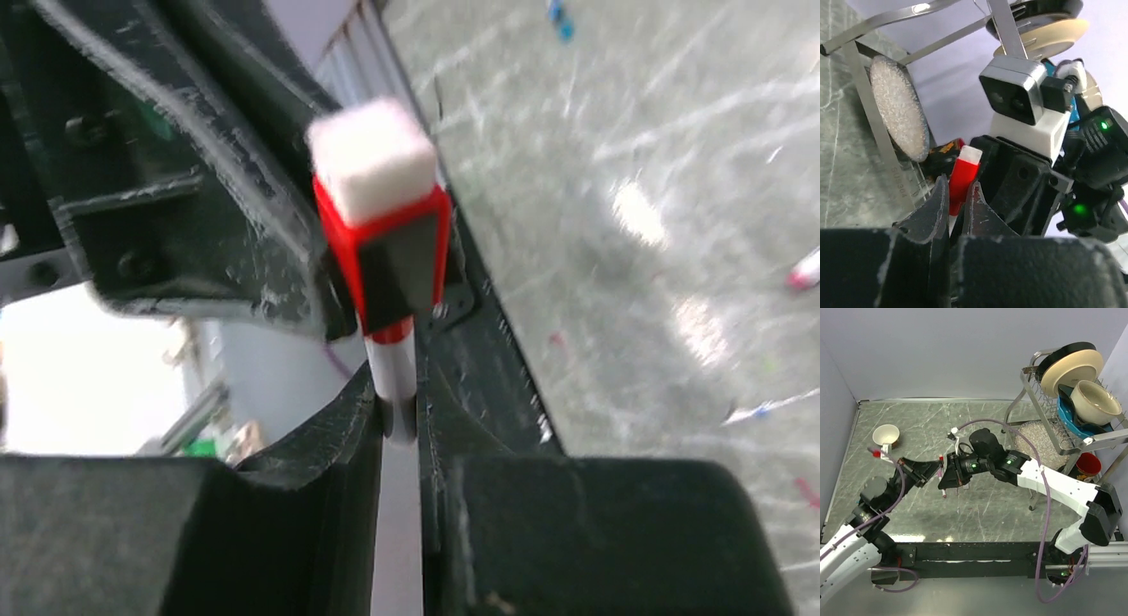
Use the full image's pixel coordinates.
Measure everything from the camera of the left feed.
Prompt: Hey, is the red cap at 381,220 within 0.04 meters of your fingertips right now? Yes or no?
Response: No.

